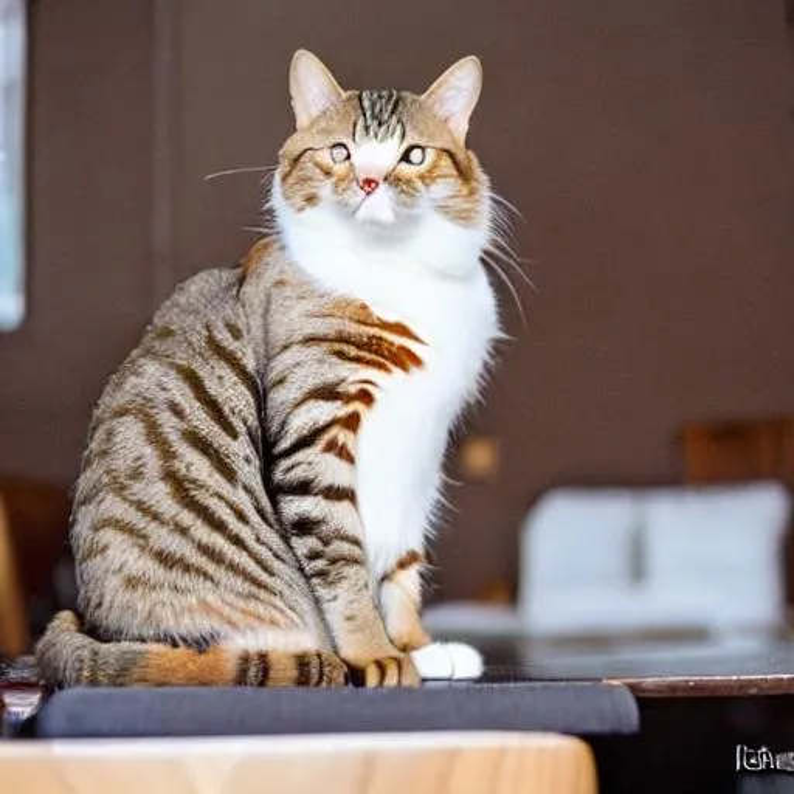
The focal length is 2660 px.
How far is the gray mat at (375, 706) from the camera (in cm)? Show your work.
Opposite edges: (37, 713), (637, 706)
True span: about 28.3 cm
Span in the image = sqrt((637 - 37)^2 + (713 - 706)^2) = 600 px
Distance = focal length * true span / span in the image = 2660 * 28.3 / 600 = 125.5 cm
